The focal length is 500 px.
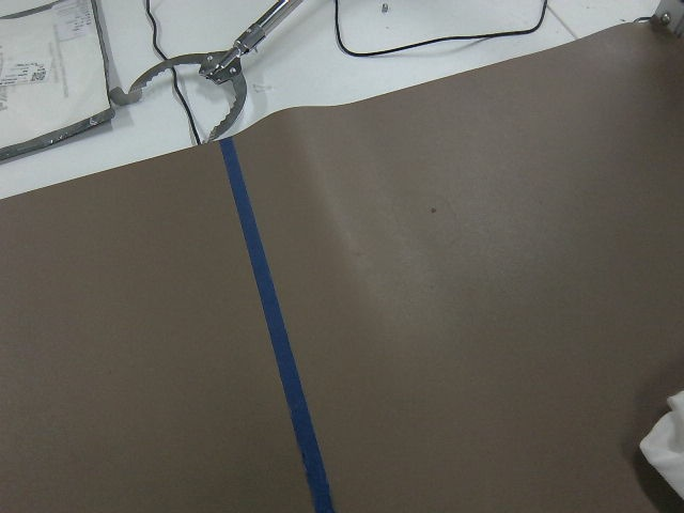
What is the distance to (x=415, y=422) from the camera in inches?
10.42

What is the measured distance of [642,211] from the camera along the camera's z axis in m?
0.322

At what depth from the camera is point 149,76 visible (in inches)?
21.73

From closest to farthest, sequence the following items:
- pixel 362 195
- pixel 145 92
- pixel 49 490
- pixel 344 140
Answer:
pixel 49 490 → pixel 362 195 → pixel 344 140 → pixel 145 92

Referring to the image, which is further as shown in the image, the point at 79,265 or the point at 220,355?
the point at 79,265

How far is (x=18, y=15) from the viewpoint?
649 mm

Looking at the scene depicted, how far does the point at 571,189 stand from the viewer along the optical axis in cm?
33.4

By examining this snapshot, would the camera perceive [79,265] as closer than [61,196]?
Yes

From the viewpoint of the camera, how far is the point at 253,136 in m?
0.373

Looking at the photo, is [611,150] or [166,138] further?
[166,138]

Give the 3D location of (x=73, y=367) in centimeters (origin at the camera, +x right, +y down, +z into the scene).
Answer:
(-15.9, 6.4, 29.3)

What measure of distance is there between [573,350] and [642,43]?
0.280 metres

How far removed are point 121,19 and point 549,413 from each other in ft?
2.196

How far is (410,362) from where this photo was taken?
0.922 feet

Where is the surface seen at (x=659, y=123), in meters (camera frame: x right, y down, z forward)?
(0.230, -0.099, 0.359)

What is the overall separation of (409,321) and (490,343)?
1.85 inches

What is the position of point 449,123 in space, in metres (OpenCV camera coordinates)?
(0.080, -0.101, 0.371)

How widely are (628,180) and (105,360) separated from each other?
35.5cm

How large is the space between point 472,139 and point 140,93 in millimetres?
384

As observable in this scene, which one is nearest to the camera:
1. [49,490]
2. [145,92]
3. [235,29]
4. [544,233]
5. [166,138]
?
[49,490]

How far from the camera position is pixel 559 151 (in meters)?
0.352

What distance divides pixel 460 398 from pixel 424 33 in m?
0.472

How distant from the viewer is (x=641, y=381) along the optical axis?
268mm
